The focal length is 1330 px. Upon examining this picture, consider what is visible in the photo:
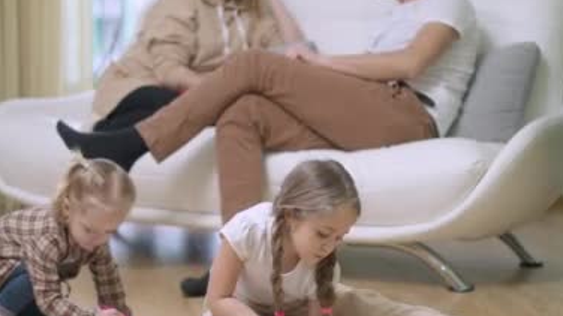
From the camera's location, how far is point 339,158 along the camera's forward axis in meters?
3.49

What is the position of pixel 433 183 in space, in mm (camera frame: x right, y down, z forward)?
(381, 64, 3341)

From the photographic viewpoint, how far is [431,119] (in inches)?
142

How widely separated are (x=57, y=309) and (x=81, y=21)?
2.58 m

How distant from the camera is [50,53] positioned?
199 inches

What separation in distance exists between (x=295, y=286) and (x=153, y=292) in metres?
0.97

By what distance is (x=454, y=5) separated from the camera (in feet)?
12.0

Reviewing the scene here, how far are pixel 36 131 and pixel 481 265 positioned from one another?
139 cm

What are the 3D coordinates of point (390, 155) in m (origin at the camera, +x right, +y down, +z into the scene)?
(0.28, -0.01, 3.45)

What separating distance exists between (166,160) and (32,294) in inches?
40.0

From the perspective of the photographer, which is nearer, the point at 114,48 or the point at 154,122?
the point at 154,122

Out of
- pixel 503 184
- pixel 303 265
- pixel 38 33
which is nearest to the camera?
pixel 303 265

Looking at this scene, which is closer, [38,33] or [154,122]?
[154,122]

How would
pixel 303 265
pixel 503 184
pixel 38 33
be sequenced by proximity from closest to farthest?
pixel 303 265 → pixel 503 184 → pixel 38 33

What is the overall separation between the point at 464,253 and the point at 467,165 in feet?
2.74

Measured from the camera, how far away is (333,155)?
351 cm

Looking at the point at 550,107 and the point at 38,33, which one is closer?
the point at 550,107

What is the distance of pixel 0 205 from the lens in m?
5.05

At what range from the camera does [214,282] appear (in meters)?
2.52

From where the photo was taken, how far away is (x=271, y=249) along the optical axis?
247cm

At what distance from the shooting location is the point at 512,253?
407 cm

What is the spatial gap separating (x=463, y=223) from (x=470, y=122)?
16.1 inches

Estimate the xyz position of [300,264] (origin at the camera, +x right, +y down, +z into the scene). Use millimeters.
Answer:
(35, 202, 2525)
